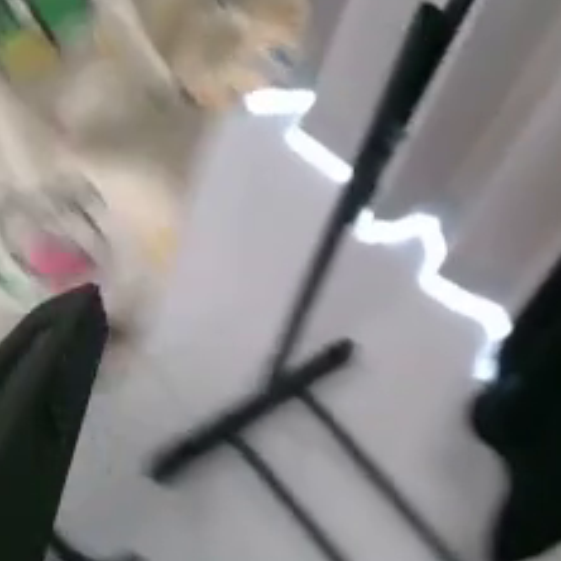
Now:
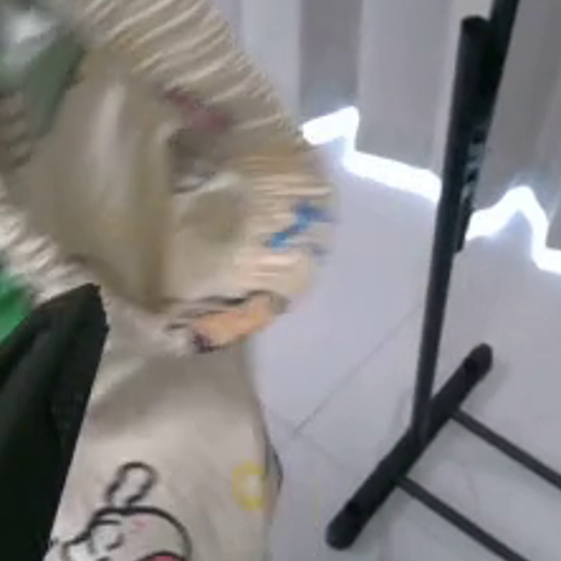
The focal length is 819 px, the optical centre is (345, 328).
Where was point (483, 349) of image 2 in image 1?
[346, 343]
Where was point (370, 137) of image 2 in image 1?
[313, 119]
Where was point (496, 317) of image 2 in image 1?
[370, 320]
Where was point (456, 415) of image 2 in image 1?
[302, 393]
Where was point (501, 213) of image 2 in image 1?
[401, 230]
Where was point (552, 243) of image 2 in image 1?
[442, 272]
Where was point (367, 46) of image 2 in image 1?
[330, 40]
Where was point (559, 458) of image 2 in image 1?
[385, 459]
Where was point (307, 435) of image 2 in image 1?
[159, 369]
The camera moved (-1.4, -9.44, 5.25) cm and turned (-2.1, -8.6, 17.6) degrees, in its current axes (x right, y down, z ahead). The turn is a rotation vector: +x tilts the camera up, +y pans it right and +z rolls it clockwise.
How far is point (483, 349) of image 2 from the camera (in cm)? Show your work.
Match in image 1: (346, 343)
Lens distortion: small
Corrected for the turn = (346, 343) rotated by (2.1, 8.6, -17.6) degrees = (468, 293)
Shift in y = 293 - 349 = -56 px
Pixels from centre = 293 - 328 = -35 px
Depth = (focal length * move down - pixels from centre * move ahead) / shift = (819 * (-9.44) - (-35) * 5.25) / (-56) = (-7731.36 - (-183.75)) / (-56) = -7547.61 / (-56) = 134.8 cm
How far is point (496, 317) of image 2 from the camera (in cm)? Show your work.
Match in image 1: (370, 320)
Lens distortion: small
Corrected for the turn = (370, 320) rotated by (2.1, 8.6, -17.6) degrees = (484, 264)
Shift in y = 264 - 317 = -53 px
Pixels from centre = 264 - 328 = -64 px
Depth = (focal length * move down - pixels from centre * move ahead) / shift = (819 * (-9.44) - (-64) * 5.25) / (-53) = (-7731.36 - (-336)) / (-53) = -7395.36 / (-53) = 139.5 cm
